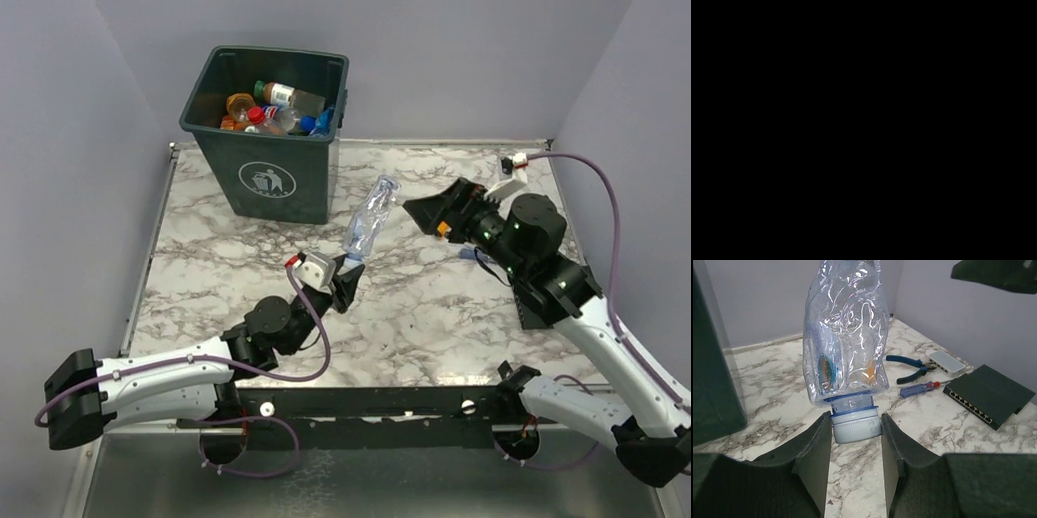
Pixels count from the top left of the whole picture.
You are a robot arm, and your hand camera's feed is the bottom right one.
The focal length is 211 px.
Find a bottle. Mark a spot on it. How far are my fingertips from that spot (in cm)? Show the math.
Where the fingertips would meet: at (857, 418), depth ≈ 14.9 cm
Bottle: at (846, 340), depth ≈ 13.1 cm
Forward = object depth - fingertip depth = 13.1 - 14.9 = -1.8 cm
Right of the fingertips ≈ -0.6 cm
Down from the fingertips ≈ -5.0 cm
Straight-line distance = sqrt(forward^2 + right^2 + down^2) = sqrt((-1.8)^2 + (-0.6)^2 + (-5.0)^2) = 5.3 cm
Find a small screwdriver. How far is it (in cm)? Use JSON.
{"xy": [918, 388], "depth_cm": 55.1}
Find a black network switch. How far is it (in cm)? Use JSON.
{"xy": [986, 395], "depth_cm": 54.7}
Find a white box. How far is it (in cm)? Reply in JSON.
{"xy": [948, 361], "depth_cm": 64.9}
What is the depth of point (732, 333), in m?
0.597
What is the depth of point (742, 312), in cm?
58.0
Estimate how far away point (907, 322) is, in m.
0.899
